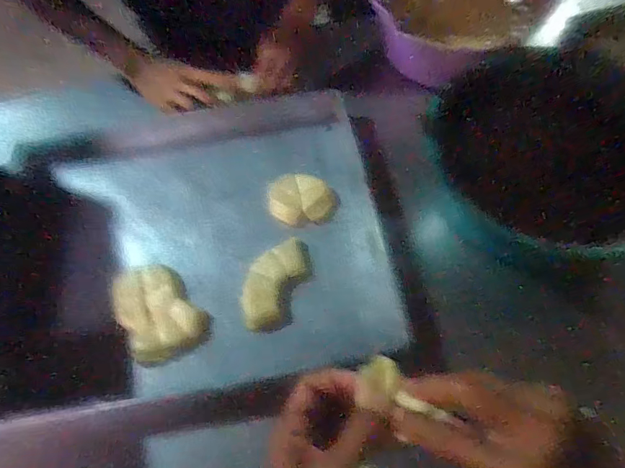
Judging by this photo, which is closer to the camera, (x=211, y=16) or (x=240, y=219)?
(x=240, y=219)

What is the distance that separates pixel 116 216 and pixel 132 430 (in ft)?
1.009

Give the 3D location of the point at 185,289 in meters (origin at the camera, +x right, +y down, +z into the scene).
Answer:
(-0.171, 0.074, 0.571)

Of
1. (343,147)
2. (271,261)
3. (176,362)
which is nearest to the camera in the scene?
(176,362)

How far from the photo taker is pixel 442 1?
2.483 feet

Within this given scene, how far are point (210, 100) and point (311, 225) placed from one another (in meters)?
0.276

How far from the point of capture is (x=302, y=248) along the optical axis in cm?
58.5

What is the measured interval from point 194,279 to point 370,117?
36.4 centimetres

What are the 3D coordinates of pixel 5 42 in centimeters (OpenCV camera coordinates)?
(-46.0, -28.7, 63.1)

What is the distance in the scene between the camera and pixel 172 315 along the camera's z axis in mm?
548

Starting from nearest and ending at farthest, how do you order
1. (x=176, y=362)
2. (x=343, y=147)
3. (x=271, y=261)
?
(x=176, y=362) → (x=271, y=261) → (x=343, y=147)

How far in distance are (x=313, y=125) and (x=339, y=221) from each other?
17.8 cm

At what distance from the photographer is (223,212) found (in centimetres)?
62.4

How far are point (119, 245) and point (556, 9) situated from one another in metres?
0.746

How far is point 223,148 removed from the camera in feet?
2.198

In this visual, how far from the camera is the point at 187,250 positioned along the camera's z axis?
599 mm

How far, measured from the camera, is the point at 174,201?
630mm

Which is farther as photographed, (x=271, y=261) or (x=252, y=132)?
(x=252, y=132)

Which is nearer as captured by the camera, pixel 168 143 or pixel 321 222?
pixel 321 222

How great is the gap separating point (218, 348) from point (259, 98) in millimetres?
406

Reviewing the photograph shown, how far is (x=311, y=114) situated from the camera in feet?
2.269

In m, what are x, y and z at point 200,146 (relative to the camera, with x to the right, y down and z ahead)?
(-0.179, -0.139, 0.669)

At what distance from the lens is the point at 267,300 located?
0.551 metres
